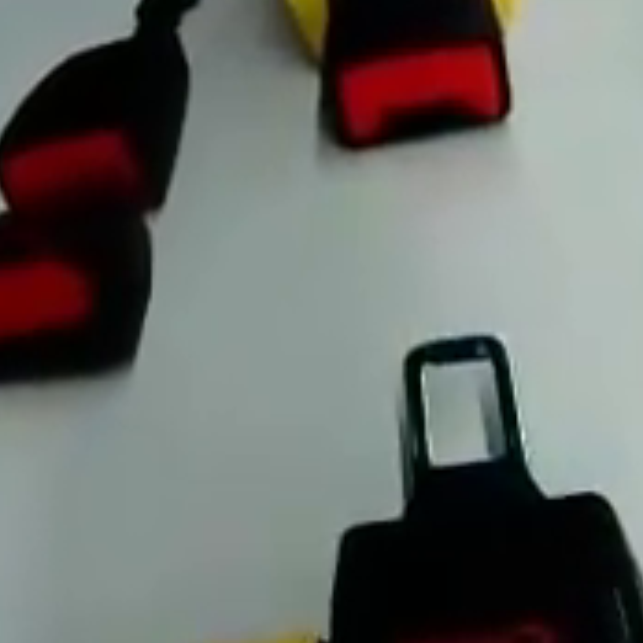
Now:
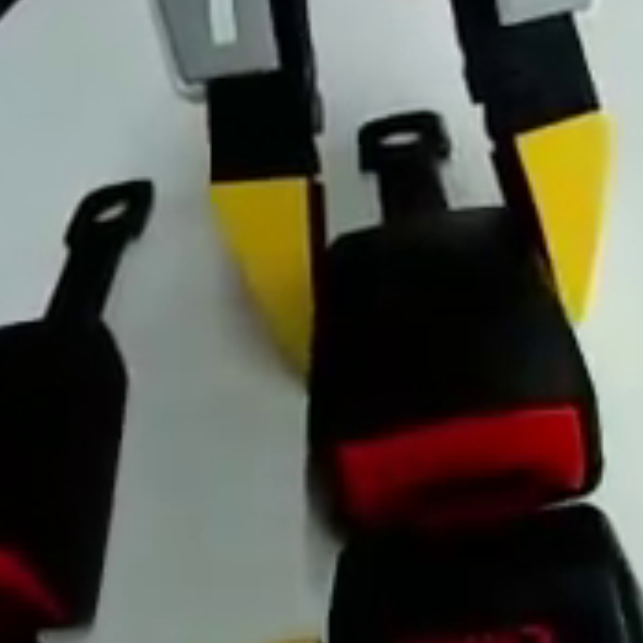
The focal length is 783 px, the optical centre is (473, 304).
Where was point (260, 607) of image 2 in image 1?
[281, 183]
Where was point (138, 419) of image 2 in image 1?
[199, 93]
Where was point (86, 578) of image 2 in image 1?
[160, 173]
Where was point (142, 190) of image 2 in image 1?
out of view
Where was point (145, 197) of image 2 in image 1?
out of view
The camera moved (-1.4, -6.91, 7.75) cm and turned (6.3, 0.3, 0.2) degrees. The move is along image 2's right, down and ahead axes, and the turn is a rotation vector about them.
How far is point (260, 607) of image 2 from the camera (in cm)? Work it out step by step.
In image 1: (281, 183)
Lens distortion: too large to triangulate
Estimated depth: about 13.9 cm
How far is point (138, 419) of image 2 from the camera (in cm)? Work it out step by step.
In image 1: (199, 93)
Lens distortion: too large to triangulate
Estimated depth: about 17.7 cm
